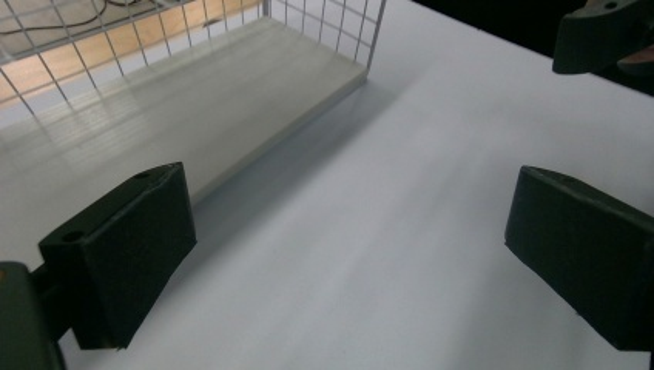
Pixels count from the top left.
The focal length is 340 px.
What's the distance between the surface at (647, 168) and the surface at (144, 332)? Give it in metres. Roughly is fine.
=> 0.46
Tell me how far into the scene the surface at (196, 355) sits, measured from the camera. Give it in metres. Roughly is fine.
=> 0.19
Give me the depth of the surface at (171, 309). Give it in metres. Roughly is fine.
=> 0.20
Figure out whether the surface at (281, 121) or the surface at (144, 332) is nearer the camera.
=> surface at (144, 332)
Which is closer to where the photo was taken from, the surface at (647, 168) or the surface at (175, 151)?
=> surface at (175, 151)
From the viewpoint of this shot, is the surface at (495, 122) under 0.2 metres away? Return a boolean.
=> False
